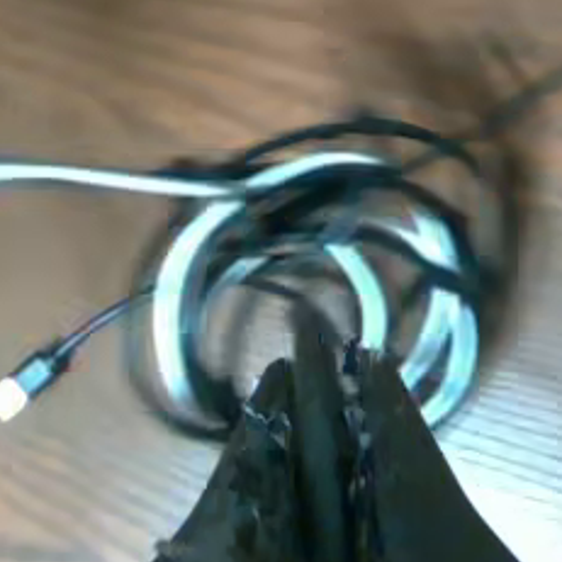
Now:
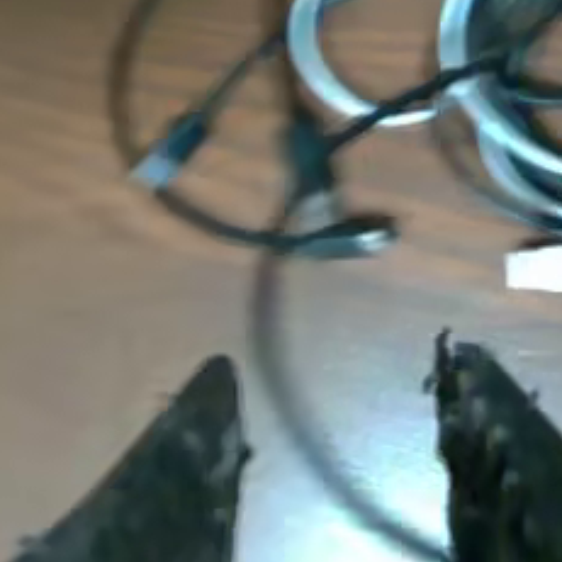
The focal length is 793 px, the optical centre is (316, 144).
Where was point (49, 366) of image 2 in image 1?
[73, 238]
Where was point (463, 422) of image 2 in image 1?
on the gripper
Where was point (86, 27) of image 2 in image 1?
out of view
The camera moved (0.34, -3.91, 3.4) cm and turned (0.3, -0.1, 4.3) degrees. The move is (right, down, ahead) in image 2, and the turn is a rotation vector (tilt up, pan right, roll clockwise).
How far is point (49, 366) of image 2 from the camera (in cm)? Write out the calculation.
Same point in image 1: (73, 238)
Lens distortion: small
Without the rotation = (73, 238) rotated by (-0.3, 0.1, -4.3) degrees = (82, 260)
Shift in y = 260 - 366 = -106 px
Pixels from centre = 260 - 144 = 116 px
Depth = (focal length * move down - pixels from centre * move ahead) / shift = (793 * (-3.91) - 116 * 3.4) / (-106) = (-3100.63 - 394.4) / (-106) = -3495.03 / (-106) = 33.0 cm
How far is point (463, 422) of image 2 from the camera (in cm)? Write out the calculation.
Same point in image 1: it moves with the camera, so can't triangulate
Depth by eye ≈ 8.7 cm
